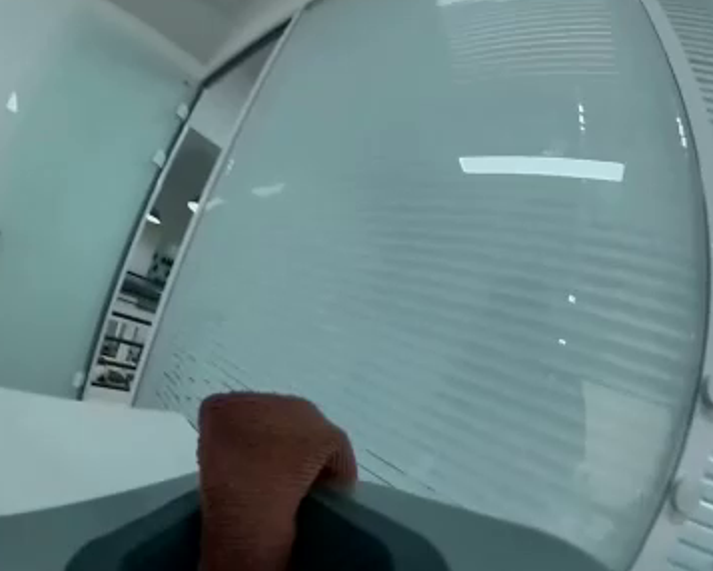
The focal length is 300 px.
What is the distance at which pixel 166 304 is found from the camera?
806mm

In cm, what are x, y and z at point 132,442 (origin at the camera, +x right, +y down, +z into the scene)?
(-36.1, 26.5, 36.8)

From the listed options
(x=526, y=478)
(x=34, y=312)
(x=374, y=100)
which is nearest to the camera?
(x=526, y=478)

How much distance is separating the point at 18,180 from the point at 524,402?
197.5cm

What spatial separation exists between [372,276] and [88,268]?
1633mm

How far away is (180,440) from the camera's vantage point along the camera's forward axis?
0.46 m

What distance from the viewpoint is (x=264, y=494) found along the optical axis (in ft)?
0.21

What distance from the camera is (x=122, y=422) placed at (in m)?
0.41

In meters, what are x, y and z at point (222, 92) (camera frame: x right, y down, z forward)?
(-0.743, -1.221, 1.592)

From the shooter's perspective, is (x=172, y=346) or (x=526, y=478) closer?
(x=526, y=478)

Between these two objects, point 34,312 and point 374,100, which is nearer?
point 374,100

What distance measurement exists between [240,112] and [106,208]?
997 millimetres

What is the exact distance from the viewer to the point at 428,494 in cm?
31.8

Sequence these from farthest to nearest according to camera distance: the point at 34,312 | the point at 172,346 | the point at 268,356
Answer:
the point at 34,312
the point at 172,346
the point at 268,356

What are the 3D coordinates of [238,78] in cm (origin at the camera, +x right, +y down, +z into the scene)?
(-59.0, -120.1, 147.2)

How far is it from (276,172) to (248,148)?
0.746ft

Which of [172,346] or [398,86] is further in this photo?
[172,346]

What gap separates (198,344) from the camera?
0.66 metres

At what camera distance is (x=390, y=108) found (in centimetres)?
57.6

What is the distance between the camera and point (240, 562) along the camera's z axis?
5.6 cm

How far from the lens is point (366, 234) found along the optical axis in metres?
0.51

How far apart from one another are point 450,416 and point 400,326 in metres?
0.13

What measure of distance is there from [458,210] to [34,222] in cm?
179.2
